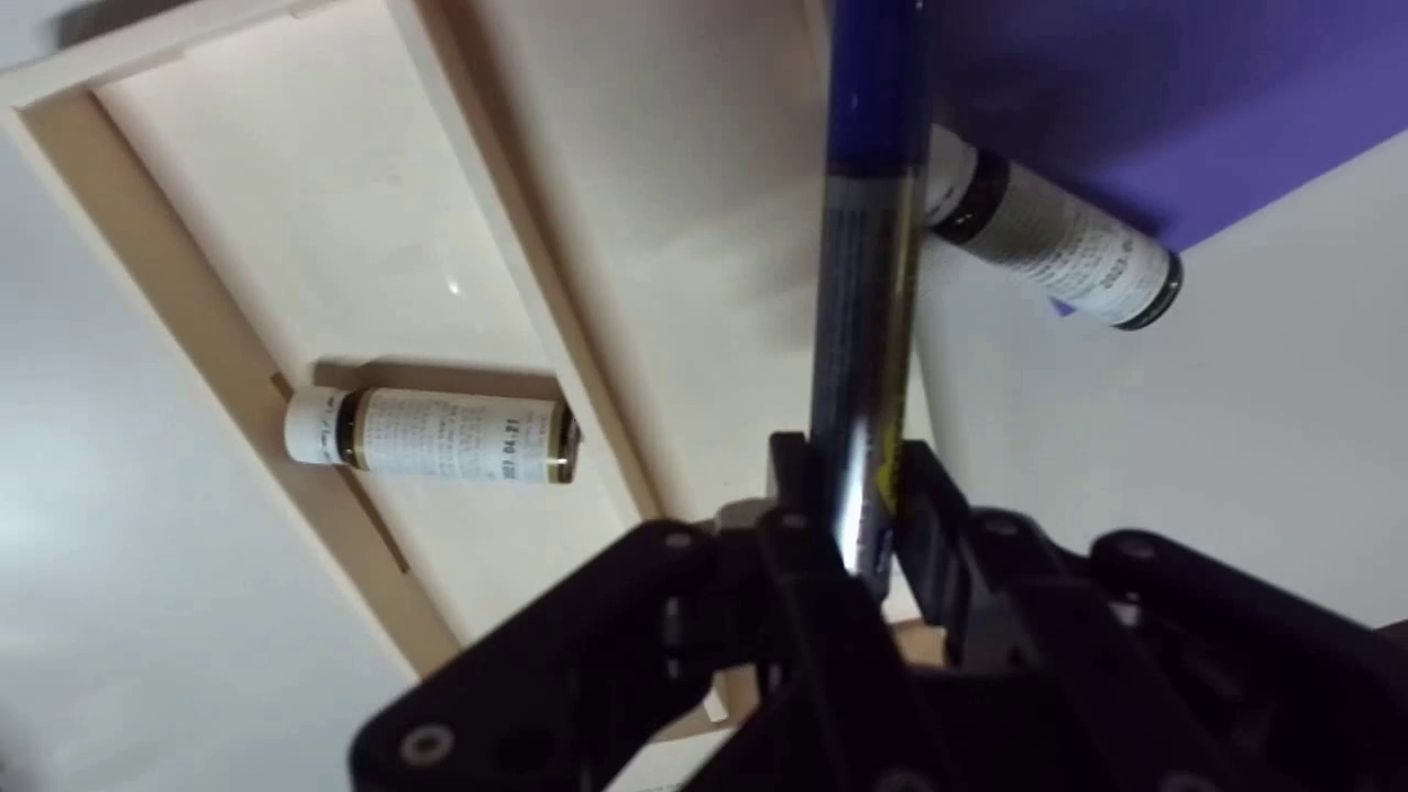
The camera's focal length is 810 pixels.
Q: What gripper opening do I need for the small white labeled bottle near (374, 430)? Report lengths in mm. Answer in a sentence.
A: The small white labeled bottle near (374, 430) is roughly 23 mm across.
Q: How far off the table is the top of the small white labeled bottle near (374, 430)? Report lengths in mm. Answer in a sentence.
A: The top of the small white labeled bottle near (374, 430) is 24 mm above the table.
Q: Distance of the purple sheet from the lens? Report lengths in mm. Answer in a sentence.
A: The z-distance from the camera to the purple sheet is 204 mm.
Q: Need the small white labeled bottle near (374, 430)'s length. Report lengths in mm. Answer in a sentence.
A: In real life, the small white labeled bottle near (374, 430) is about 79 mm long.
